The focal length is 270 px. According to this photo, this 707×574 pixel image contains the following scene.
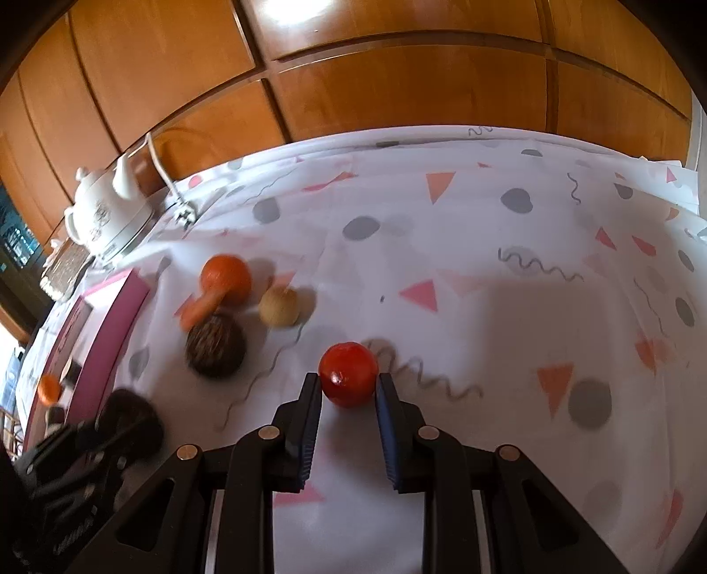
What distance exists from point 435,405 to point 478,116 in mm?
357

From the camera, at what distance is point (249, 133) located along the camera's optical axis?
1.097 feet

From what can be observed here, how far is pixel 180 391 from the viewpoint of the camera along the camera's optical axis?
0.150 meters

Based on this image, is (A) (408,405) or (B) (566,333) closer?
(A) (408,405)

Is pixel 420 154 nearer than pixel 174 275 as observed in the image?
No

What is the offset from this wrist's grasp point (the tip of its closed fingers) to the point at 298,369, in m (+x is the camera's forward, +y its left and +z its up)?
(0.017, 0.028, 0.003)

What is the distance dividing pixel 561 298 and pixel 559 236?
6.6 centimetres

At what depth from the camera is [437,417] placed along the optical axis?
4.49 inches

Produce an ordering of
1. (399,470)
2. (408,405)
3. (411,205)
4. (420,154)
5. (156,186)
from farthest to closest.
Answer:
1. (156,186)
2. (420,154)
3. (411,205)
4. (408,405)
5. (399,470)

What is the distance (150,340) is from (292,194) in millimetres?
183

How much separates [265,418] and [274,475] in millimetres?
70

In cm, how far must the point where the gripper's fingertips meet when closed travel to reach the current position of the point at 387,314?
4.9

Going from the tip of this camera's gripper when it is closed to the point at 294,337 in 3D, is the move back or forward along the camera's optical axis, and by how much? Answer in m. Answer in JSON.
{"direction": "forward", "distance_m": 0.032}

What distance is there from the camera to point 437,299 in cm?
15.6

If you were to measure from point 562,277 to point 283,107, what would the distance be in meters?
0.391

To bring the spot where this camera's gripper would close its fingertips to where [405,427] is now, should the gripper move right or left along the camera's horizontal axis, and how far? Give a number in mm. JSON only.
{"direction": "right", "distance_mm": 18}

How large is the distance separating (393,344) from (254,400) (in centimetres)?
8.3

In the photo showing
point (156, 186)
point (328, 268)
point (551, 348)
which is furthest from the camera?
point (156, 186)

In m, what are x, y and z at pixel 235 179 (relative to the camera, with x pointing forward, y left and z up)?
(0.356, 0.170, 0.195)

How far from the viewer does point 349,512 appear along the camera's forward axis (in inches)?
3.69

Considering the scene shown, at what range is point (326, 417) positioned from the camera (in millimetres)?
126

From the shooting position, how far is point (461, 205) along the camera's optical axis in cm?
20.1

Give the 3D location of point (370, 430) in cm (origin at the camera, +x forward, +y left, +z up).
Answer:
(11.8, -1.1, -5.7)

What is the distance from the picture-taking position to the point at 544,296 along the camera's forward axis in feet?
0.453

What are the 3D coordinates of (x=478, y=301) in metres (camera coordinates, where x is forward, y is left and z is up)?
(0.148, -0.078, 0.004)

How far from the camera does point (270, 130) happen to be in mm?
331

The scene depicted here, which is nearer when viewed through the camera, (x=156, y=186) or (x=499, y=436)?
(x=499, y=436)
